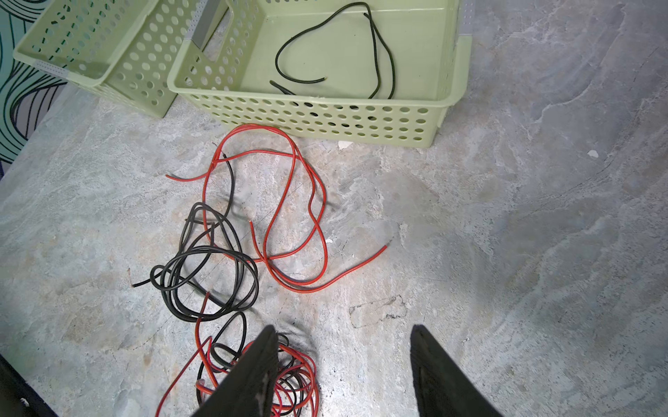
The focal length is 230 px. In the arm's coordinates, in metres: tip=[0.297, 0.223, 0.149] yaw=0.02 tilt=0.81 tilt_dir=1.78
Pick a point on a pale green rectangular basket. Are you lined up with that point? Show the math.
Pale green rectangular basket: at (425, 28)
Going straight down, the gripper lands at: (369, 311)
Offset right in the picture ≈ 0.084 m
Offset up in the picture ≈ 0.324 m
Picture right, in the arm's axes = (cos(yaw), sin(yaw)) = (cos(0.02), sin(0.02)) = (1.000, 0.020)
Picture up, in the arm's axes = (-sin(yaw), cos(yaw)) = (-0.020, 1.000)
Move = offset right · picture right + offset up · picture up = 0.084 · (1.000, 0.020) + 0.324 · (-0.020, 1.000) = (0.078, 0.326) m
Goal = tip + move = (0.297, 0.223) + (0.078, 0.326) = (0.375, 0.549) m
Distance to move = √(0.078² + 0.326²) = 0.335 m
Lined up (within 0.02 m)? 0.335 ≥ 0.02, so no
